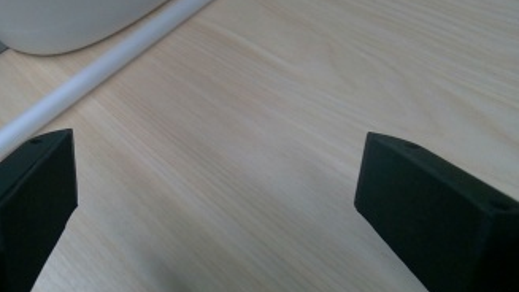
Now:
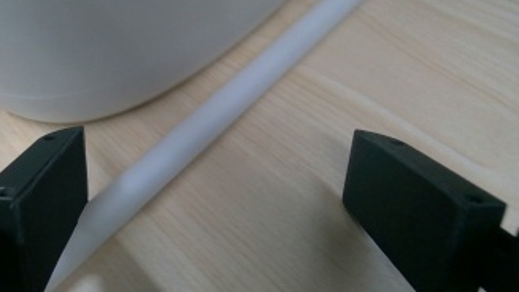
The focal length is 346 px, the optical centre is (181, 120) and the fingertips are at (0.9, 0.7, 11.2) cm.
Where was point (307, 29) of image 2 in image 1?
out of view
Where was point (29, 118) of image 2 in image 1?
[29, 52]
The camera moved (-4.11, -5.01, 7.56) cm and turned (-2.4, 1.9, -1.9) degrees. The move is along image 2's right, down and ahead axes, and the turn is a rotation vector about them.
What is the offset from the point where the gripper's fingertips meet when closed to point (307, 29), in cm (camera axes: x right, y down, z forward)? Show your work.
Match in image 1: out of view, so can't triangulate
Depth ≈ 13.4 cm
Right of the camera = (x - centre x) · depth / focal length = (307 - 181) · 13.4 / 346 = 4.9 cm
Down from the camera = (y - centre y) · depth / focal length = (29 - 120) · 13.4 / 346 = -3.5 cm
Offset = (right, down, depth) - fingertips = (4.9, -3.5, 13.4) - (0.9, 0.7, 11.2) = (4.0, -4.2, 2.2) cm
Between the fingers? no
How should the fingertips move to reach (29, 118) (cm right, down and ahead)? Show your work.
Match in image 1: (29, 52)
Lens distortion: small
With the camera's turn undone = (29, 52) rotated by (2.4, -1.9, 1.9) degrees = (16, 30)
Disparity in y = 30 - 118 = -88 px
Pixels from centre = 30 - 120 = -90 px
Depth = (focal length · move down - pixels from centre · move ahead) / disparity = (346 · (-5.01) - (-90) · 7.56) / (-88) = (-1733.46 - (-680.4)) / (-88) = -1053.06 / (-88) = 12.0 cm
Right of the camera = (x - centre x) · depth / focal length = (29 - 181) · 12.0 / 346 = -5.3 cm
Down from the camera = (y - centre y) · depth / focal length = (118 - 120) · 12.0 / 346 = -0.1 cm
Offset = (right, down, depth) - fingertips = (-5.3, -0.1, 12.0) - (0.9, 0.7, 11.2) = (-6.2, -0.8, 0.8) cm
Between the fingers? no
